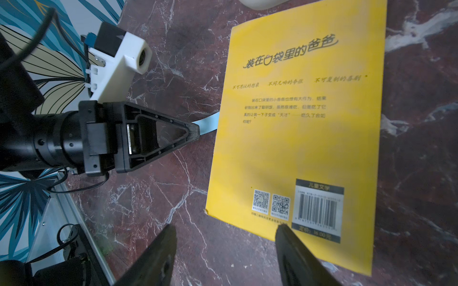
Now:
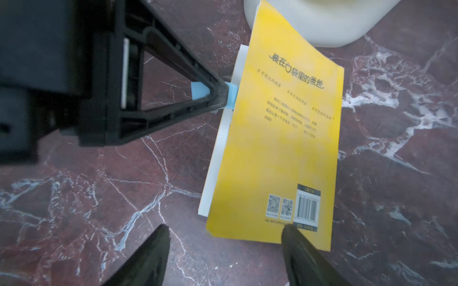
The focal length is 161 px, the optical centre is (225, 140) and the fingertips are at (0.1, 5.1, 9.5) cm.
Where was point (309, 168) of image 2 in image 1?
[315, 158]
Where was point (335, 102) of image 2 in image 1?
[367, 50]
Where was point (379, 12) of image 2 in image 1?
out of view
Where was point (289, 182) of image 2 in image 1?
[283, 178]
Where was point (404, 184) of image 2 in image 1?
out of view
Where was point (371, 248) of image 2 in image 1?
out of view
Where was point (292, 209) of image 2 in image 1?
[290, 208]
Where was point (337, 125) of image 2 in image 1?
[377, 83]
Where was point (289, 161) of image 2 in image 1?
[279, 154]
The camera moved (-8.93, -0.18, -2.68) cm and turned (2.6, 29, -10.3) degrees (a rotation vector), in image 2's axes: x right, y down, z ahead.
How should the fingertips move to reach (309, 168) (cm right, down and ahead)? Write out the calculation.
Same point in image 1: (315, 158)
Lens distortion: small
With the camera's turn undone = (315, 158) rotated by (-2.6, -29, 10.3) degrees = (222, 170)
Parallax in x = 222 - 309 = -87 px
Pixels from centre = 222 - 225 = -3 px
Depth = (focal length * move right - pixels from centre * move ahead) / parallax = (161 * (-8.93) - (-3) * (-2.68)) / (-87) = (-1437.73 - 8.04) / (-87) = -1445.77 / (-87) = 16.6 cm
Right of the camera ~ 8.7 cm
Down from the camera ~ 2.7 cm
Offset = (right, down, depth) - fingertips = (8.7, 2.7, 16.6) - (0.1, 5.1, 9.5) = (8.6, -2.4, 7.1) cm
Between the fingers? no
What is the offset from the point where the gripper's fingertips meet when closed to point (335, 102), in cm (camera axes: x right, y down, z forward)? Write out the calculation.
Same point in image 1: (367, 50)
Lens distortion: small
With the camera's turn undone = (367, 50) rotated by (-2.6, -29, 10.3) degrees = (268, 93)
Parallax in x = 268 - 335 = -67 px
Pixels from centre = 268 - 225 = 43 px
Depth = (focal length * move right - pixels from centre * move ahead) / parallax = (161 * (-8.93) - 43 * (-2.68)) / (-67) = (-1437.73 - (-115.24)) / (-67) = -1322.49 / (-67) = 19.7 cm
Right of the camera ~ 13.5 cm
Down from the camera ~ -4.3 cm
Offset = (right, down, depth) - fingertips = (13.5, -4.3, 19.7) - (0.1, 5.1, 9.5) = (13.4, -9.4, 10.2) cm
Between the fingers? no
